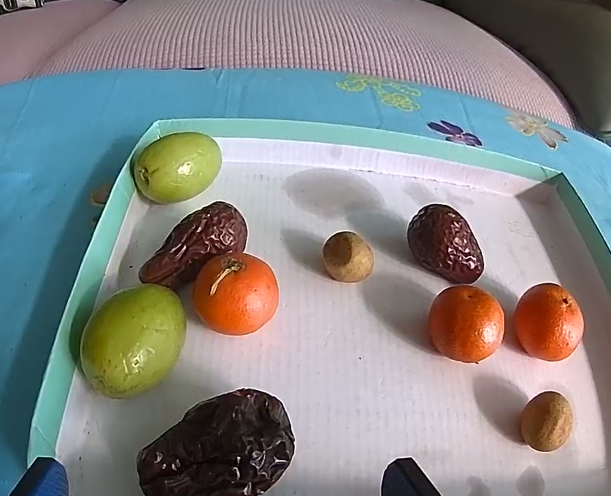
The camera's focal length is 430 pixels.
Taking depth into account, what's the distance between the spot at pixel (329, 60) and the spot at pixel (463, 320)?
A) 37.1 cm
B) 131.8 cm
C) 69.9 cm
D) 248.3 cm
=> A
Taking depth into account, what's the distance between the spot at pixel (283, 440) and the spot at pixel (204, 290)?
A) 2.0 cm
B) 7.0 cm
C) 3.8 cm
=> B
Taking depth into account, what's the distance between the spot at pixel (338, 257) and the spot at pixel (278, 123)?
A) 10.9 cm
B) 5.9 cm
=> A
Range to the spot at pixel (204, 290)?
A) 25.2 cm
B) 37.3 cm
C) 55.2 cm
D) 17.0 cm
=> D
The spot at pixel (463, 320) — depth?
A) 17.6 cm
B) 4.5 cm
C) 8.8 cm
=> A
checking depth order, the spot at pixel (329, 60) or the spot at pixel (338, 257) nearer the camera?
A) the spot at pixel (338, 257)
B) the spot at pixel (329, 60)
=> A
